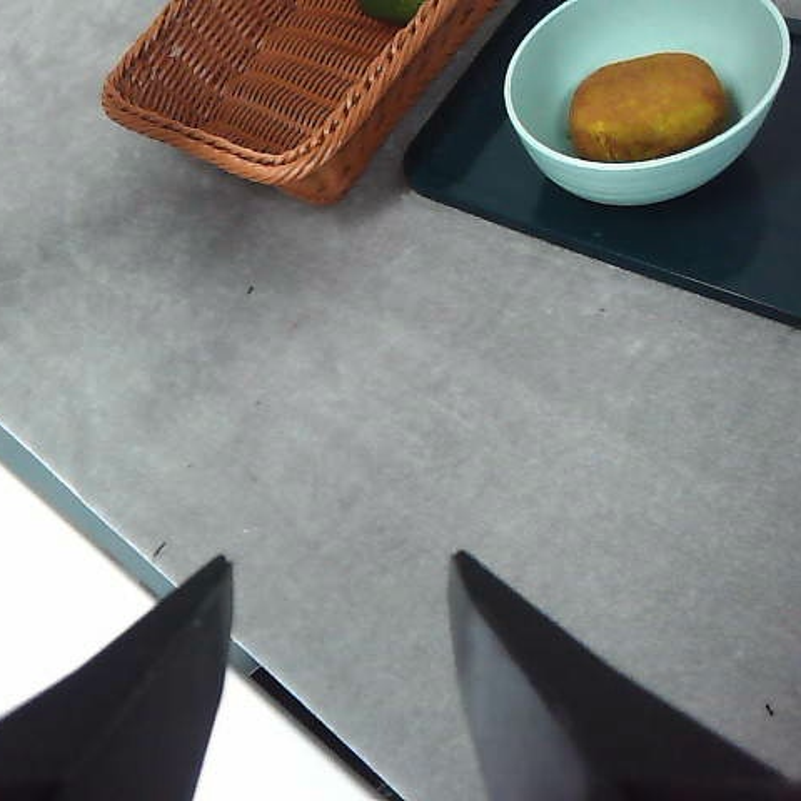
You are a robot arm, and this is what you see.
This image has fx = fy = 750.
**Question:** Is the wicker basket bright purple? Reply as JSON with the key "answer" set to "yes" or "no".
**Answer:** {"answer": "no"}

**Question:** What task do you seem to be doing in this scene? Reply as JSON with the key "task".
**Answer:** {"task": "apparently moving produce between containers on a tabletop"}

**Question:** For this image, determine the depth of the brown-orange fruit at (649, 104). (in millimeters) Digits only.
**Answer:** 341

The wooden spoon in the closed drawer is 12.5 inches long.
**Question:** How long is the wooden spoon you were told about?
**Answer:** The wooden spoon is 12.5 inches long.

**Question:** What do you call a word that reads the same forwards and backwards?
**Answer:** A word that reads the same in both directions is called a palindrome.

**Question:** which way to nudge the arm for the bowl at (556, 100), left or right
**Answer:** right

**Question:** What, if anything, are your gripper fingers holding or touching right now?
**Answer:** My gripper fingers are open and aren't holding anything.

